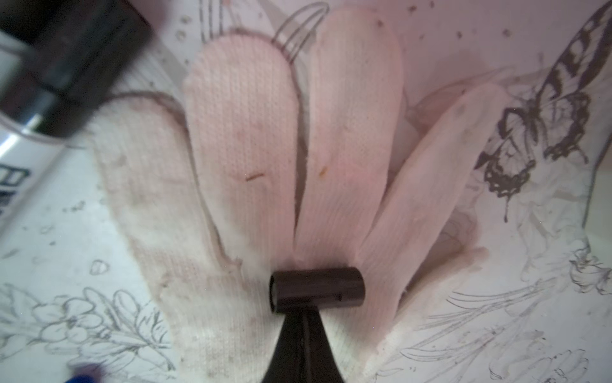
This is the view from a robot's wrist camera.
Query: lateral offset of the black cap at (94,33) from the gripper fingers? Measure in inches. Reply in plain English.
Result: To be in line with the black cap at (94,33), the fingertips should slide 1.9 inches left.
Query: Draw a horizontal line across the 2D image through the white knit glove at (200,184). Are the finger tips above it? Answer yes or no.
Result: No.
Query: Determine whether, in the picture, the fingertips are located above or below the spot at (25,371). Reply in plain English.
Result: In the picture, the fingertips are above the spot at (25,371).
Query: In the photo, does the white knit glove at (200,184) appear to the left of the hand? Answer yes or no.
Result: yes
